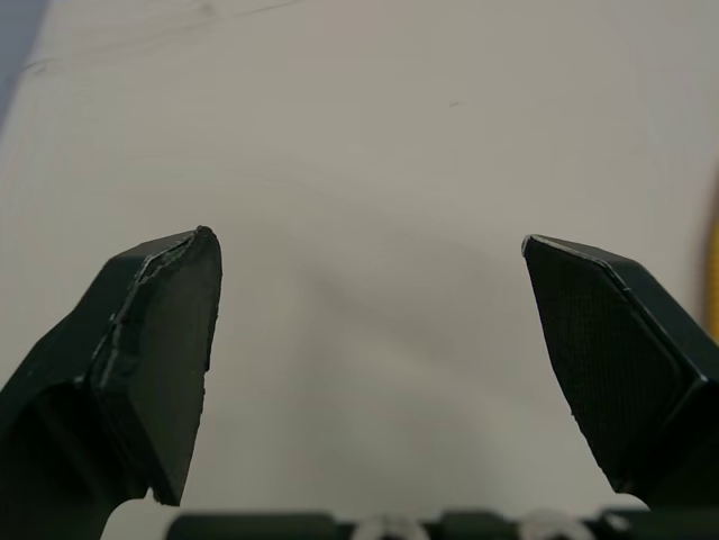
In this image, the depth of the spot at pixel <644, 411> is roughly 0.06 m.
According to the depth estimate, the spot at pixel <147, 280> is 0.07 m from the camera.
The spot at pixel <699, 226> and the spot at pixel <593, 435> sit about 0.12 m from each other.
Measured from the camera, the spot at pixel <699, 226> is 0.15 m away.
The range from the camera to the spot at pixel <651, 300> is 0.06 m.
